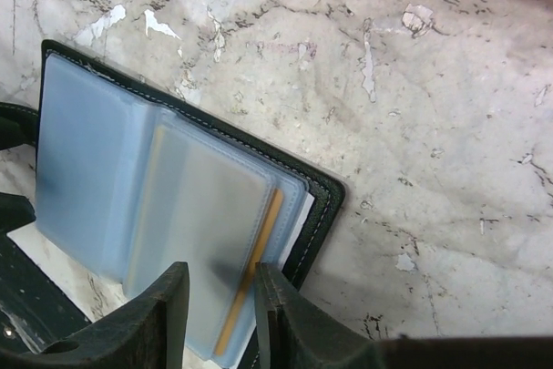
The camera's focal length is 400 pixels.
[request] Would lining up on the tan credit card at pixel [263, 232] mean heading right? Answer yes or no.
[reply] yes
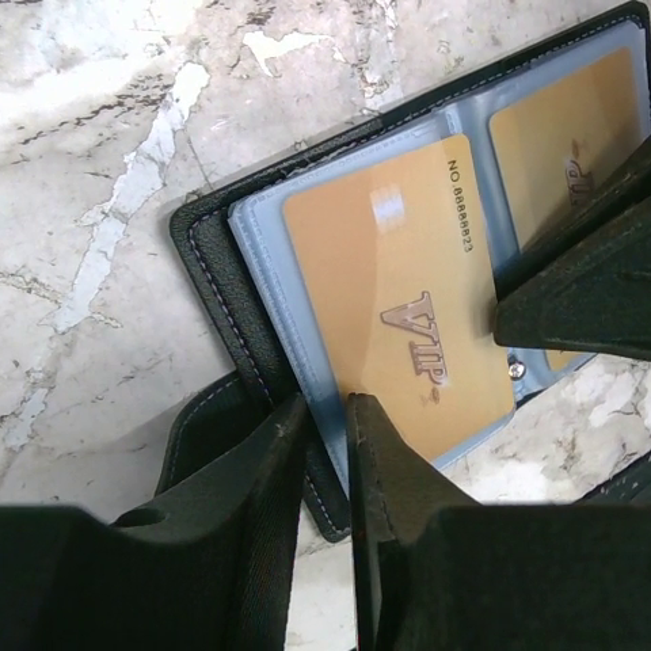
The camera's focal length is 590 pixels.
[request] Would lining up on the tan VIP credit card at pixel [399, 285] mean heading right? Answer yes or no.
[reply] yes
